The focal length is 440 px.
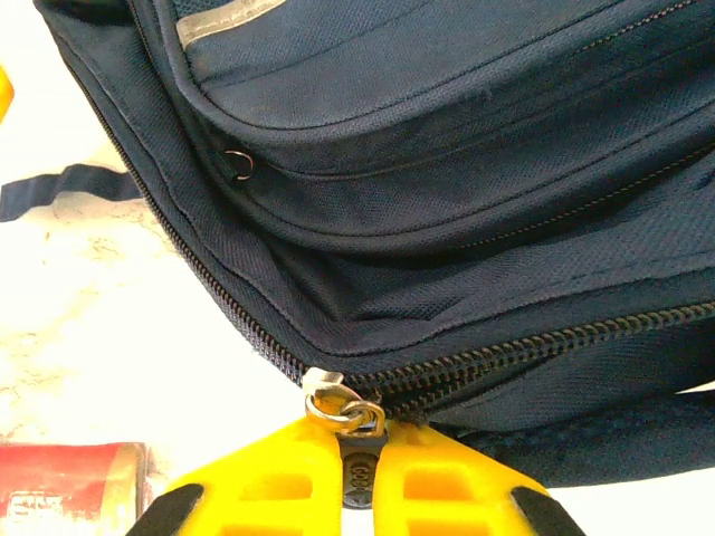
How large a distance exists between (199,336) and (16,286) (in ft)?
0.445

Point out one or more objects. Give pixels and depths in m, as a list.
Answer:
- main zipper [526,350]: 0.076 m
- red packet [70,488]: 0.216 m

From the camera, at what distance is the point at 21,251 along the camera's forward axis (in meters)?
0.265

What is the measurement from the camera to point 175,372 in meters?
0.219

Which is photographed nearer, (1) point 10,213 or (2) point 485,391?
(2) point 485,391

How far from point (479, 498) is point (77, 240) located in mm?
267

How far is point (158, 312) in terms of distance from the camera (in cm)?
22.8

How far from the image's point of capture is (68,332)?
0.801 feet

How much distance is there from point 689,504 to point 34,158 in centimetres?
37.3

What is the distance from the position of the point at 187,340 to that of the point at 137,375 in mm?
34

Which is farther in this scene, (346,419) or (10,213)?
(10,213)

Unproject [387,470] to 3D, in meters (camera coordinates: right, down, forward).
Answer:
(0.005, 0.031, 0.068)

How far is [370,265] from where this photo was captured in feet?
0.368

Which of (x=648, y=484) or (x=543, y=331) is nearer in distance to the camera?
(x=543, y=331)

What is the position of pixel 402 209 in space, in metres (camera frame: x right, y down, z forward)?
(0.011, -0.015, 0.106)

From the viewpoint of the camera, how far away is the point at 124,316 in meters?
0.234

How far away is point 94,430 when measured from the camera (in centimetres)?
22.8

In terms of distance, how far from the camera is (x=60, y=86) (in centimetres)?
27.6
